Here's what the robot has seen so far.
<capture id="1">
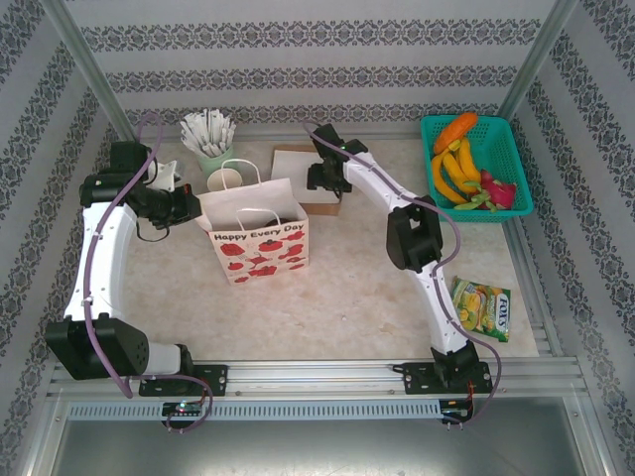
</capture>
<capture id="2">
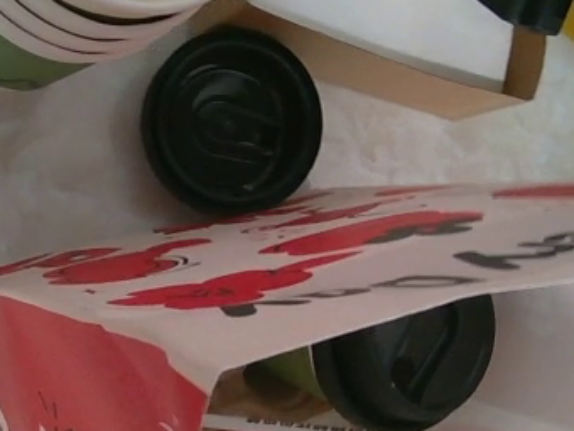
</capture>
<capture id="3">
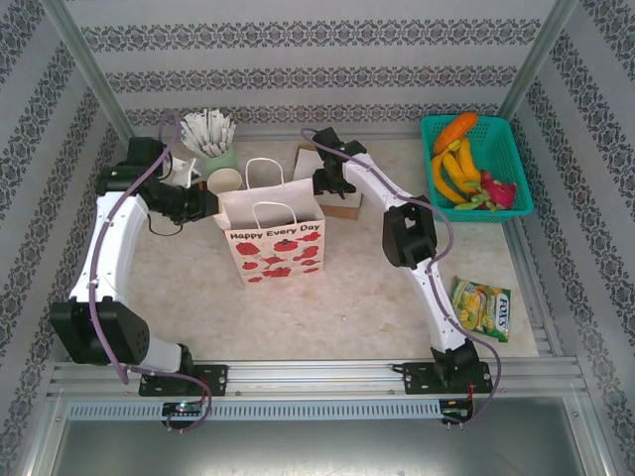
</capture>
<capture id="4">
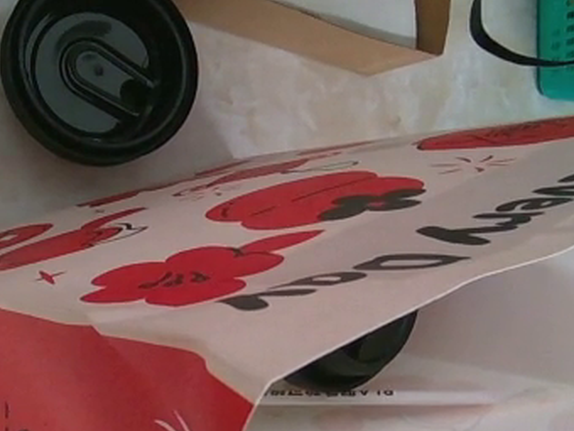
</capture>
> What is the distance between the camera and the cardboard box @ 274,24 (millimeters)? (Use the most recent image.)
392
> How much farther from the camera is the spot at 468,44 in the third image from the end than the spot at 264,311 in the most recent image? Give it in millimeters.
324
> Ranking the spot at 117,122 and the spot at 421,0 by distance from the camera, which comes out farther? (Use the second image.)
spot at 421,0
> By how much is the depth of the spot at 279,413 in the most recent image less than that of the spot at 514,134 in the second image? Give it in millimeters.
228
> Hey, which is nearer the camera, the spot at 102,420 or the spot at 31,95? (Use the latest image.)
spot at 102,420
